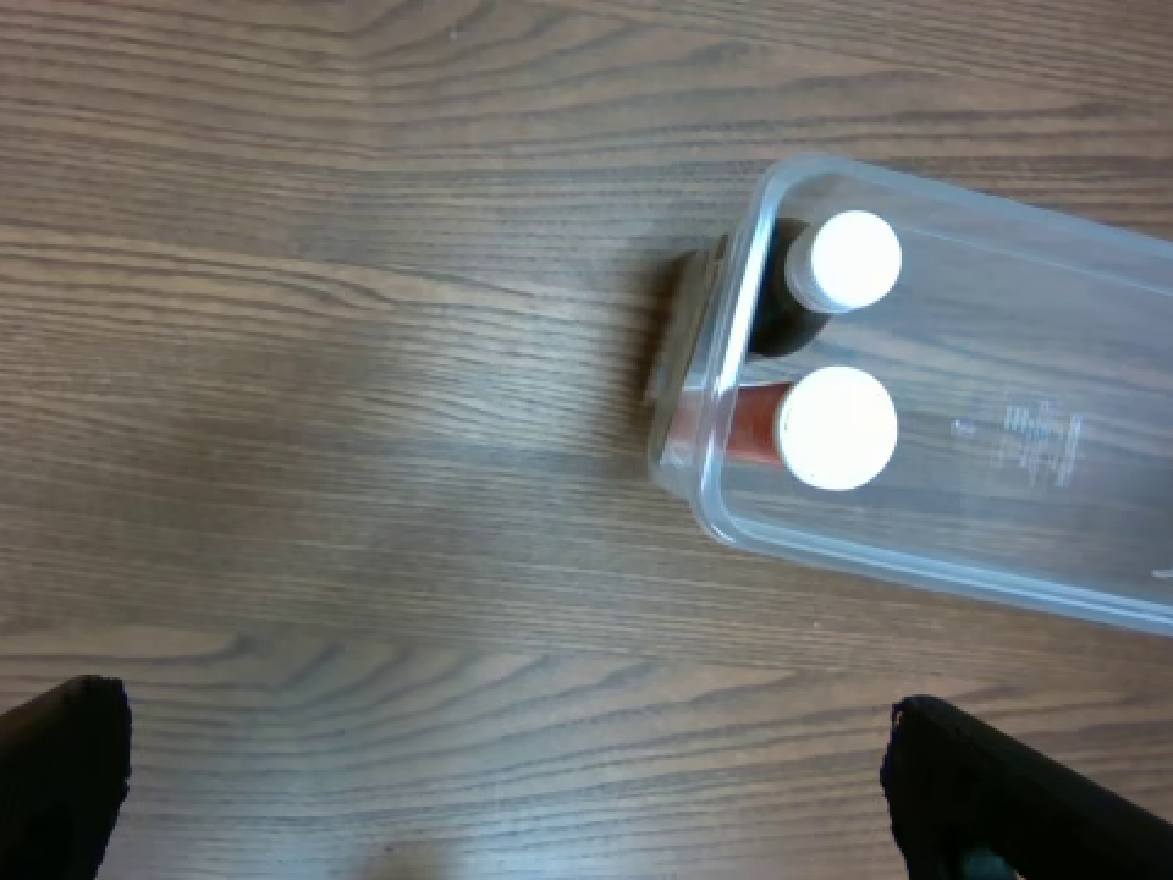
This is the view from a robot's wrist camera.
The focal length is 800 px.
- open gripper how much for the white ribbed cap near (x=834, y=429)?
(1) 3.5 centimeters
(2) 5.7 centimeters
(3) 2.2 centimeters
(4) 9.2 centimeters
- 1
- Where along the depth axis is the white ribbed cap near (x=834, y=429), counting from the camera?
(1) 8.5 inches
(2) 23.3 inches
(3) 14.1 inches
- 1
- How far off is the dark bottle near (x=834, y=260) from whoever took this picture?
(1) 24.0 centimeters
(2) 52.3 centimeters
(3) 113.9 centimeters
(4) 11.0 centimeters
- 1
